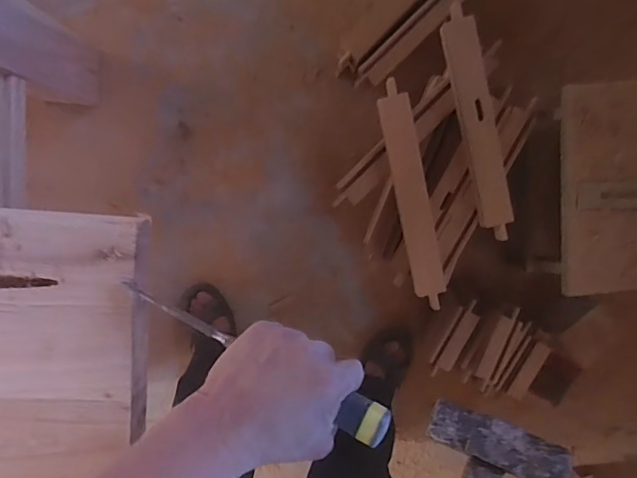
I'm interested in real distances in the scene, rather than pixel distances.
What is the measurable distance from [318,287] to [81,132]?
0.602 metres

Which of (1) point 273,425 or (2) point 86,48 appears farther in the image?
(2) point 86,48

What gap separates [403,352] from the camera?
1057 mm

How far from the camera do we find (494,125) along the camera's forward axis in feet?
2.552

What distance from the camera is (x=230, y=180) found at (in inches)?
41.18

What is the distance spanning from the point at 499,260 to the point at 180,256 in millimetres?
687

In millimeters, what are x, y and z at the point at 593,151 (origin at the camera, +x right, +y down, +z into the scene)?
(444, -141, 755)

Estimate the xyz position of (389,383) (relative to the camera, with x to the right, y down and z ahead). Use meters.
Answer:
(0.163, 0.332, 1.067)

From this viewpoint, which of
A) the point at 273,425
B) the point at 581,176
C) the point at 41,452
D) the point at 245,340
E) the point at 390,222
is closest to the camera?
the point at 273,425

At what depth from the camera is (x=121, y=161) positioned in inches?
40.26

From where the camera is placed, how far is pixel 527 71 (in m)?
0.956

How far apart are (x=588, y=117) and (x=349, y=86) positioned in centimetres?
46.2

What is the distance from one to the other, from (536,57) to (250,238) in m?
0.729

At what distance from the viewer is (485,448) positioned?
0.432 m

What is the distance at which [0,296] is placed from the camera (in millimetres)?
433

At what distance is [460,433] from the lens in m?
0.440

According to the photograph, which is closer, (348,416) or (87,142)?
(348,416)

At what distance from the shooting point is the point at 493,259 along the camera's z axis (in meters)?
0.996

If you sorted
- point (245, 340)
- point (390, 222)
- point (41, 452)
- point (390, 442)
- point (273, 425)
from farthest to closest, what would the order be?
point (390, 442) > point (390, 222) > point (41, 452) > point (245, 340) > point (273, 425)

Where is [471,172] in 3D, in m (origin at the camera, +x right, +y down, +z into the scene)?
(0.266, -0.116, 0.817)

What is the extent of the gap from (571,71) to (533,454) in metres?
0.848

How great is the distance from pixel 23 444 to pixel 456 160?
0.728 meters
